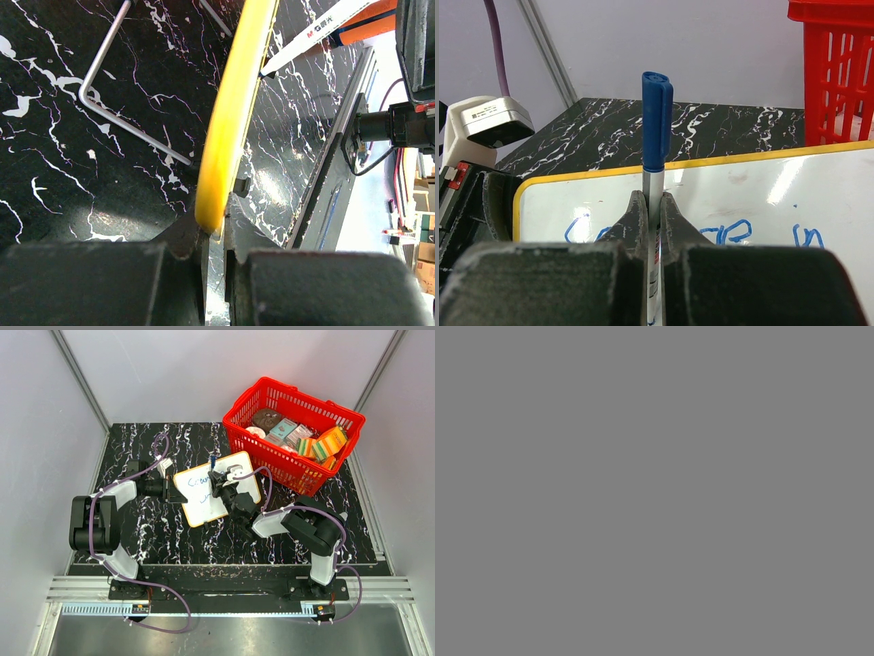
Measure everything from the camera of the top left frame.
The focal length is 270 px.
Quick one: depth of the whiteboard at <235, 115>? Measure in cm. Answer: ~9.0 centimetres
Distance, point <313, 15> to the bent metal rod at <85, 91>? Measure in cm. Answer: ~42.8 centimetres
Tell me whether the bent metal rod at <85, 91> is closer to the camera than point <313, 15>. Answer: Yes
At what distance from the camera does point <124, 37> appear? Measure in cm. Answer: ~20.0 centimetres
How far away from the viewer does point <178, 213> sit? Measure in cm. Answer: ~23.4 centimetres
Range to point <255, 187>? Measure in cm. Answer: ~31.8 centimetres
